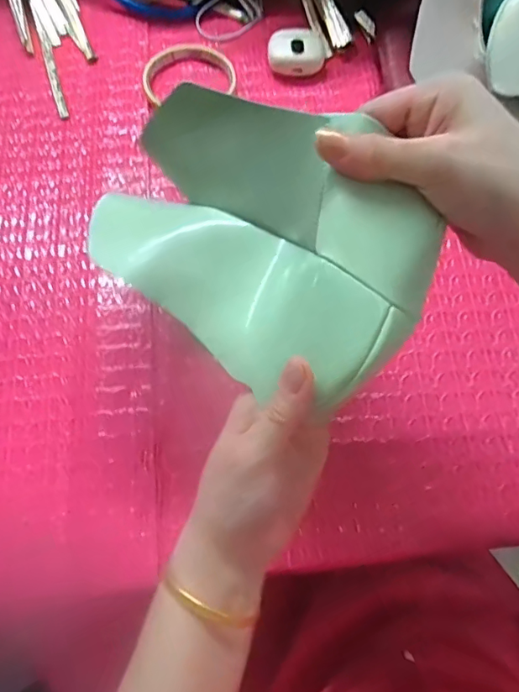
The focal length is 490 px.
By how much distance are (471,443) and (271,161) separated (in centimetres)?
23.8

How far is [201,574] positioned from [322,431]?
9.2cm

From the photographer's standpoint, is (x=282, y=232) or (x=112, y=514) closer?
(x=282, y=232)

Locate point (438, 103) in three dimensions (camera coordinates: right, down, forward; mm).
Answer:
(74, -100, 203)

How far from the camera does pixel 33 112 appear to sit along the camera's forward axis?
0.46 metres

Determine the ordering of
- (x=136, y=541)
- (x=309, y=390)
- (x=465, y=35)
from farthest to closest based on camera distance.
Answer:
(x=465, y=35) → (x=136, y=541) → (x=309, y=390)

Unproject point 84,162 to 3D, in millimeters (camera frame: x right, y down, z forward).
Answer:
(-154, -161, 433)

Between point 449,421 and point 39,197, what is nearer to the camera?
point 449,421

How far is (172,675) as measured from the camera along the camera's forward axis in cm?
22.3

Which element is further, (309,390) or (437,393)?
(437,393)

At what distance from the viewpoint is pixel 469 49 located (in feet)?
1.32

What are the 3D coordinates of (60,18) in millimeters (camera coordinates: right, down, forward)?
(-199, -328, 494)

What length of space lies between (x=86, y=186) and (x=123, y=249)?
196mm

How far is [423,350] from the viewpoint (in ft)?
1.23

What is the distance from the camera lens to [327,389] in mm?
214

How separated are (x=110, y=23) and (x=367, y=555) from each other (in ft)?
1.78

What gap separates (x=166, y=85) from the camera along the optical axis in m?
0.48

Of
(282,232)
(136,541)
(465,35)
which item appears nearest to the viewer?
(282,232)

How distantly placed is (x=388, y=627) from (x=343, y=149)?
0.40 metres

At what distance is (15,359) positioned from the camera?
367 millimetres

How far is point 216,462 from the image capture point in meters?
0.23

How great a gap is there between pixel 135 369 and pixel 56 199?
0.17m

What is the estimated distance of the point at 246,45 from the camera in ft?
1.64
